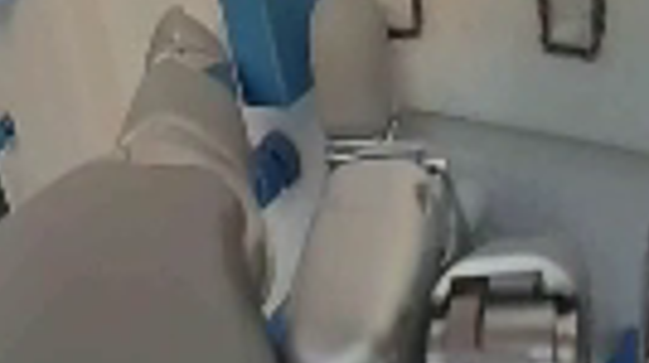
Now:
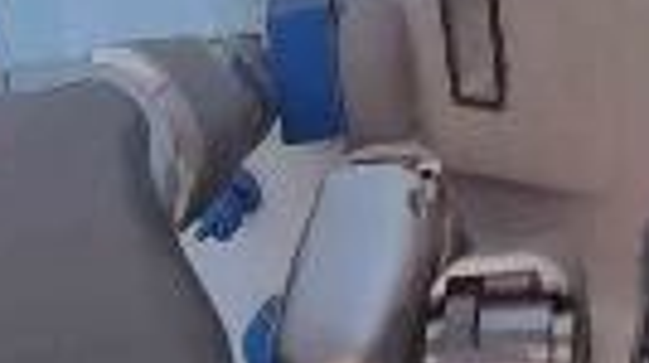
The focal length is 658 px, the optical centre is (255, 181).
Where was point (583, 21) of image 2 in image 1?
out of view
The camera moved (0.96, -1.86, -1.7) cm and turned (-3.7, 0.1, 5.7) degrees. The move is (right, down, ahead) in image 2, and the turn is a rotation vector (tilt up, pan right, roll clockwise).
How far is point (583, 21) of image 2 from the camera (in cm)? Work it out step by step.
In image 1: out of view, so can't triangulate
Depth ~ 10.2 cm
